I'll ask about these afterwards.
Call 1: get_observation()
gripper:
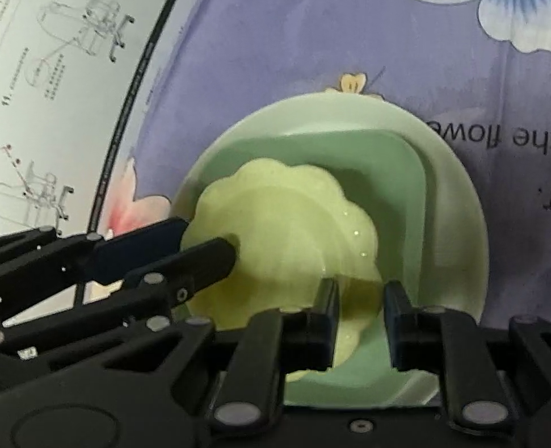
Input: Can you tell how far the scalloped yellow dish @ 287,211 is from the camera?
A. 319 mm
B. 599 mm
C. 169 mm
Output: C
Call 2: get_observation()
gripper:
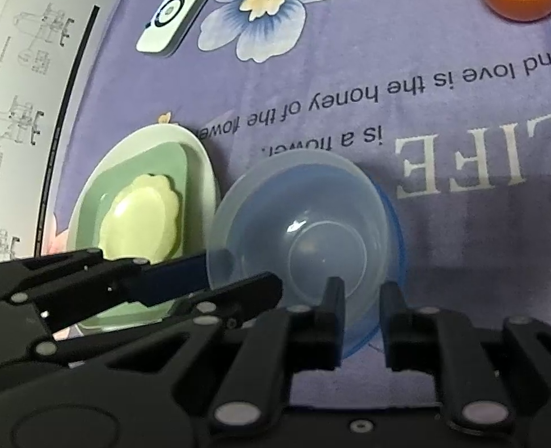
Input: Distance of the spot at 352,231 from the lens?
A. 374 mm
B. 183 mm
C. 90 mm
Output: B
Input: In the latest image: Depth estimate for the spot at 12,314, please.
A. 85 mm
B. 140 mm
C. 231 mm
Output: B
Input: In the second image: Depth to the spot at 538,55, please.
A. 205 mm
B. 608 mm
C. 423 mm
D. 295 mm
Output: A
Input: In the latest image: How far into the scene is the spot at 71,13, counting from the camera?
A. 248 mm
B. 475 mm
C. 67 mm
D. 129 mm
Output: B
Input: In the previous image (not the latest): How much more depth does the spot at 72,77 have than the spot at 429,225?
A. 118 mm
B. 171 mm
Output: A
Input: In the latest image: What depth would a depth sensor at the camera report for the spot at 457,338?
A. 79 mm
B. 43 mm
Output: A
